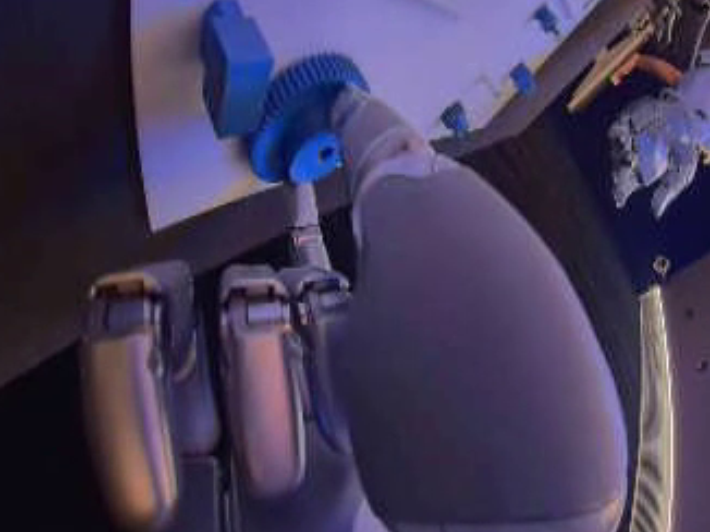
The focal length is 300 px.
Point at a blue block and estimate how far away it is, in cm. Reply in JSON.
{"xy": [236, 57], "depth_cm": 5.8}
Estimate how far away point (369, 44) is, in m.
0.120
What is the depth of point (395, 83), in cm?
16.0
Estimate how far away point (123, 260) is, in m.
0.124
